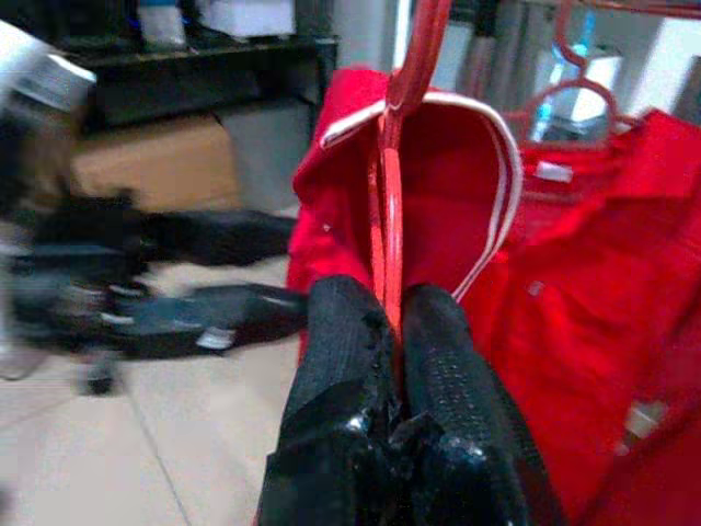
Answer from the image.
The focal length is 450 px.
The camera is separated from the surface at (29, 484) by 85 centimeters.
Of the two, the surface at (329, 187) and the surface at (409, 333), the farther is the surface at (329, 187).
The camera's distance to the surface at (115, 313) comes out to 16 centimeters.
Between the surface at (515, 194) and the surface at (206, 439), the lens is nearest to the surface at (515, 194).
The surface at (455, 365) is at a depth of 7 centimeters.
